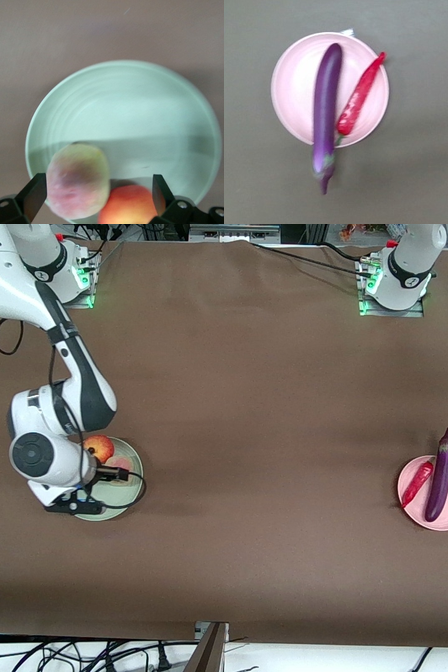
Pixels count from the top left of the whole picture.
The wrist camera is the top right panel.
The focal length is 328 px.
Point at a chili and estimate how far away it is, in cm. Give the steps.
Location: (361, 92)
Edge pixels: (341, 135), (376, 56)
Apparent size = √((376 - 341)² + (135 - 56)²) = 86 px
Physical size ≈ 14.7 cm
Distance = focal length × physical size / apparent size = 328 × 14.7 / 86 = 56.1 cm
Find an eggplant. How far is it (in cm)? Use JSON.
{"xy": [327, 109], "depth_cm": 54.2}
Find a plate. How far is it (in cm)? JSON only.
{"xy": [293, 90], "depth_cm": 57.9}
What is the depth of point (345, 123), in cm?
56.0
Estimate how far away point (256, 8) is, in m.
0.563
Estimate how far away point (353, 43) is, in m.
0.553
